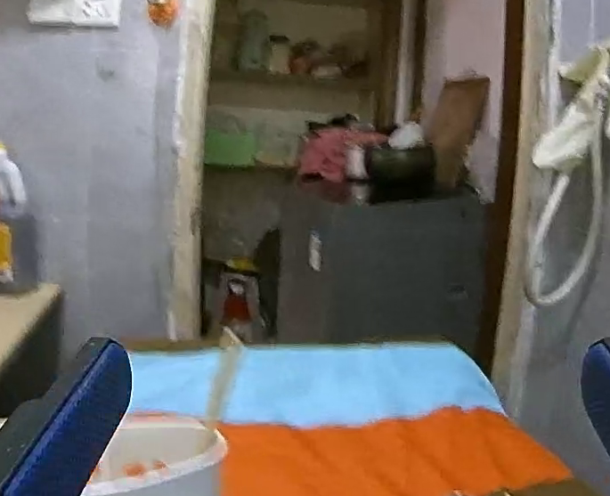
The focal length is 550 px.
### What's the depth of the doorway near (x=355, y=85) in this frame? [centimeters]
232

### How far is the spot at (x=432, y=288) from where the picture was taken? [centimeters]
151

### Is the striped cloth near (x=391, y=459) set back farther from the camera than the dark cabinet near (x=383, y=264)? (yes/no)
No.

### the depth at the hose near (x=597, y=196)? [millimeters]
957

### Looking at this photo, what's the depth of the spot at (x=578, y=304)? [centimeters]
112

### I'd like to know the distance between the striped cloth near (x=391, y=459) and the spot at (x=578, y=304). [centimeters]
83

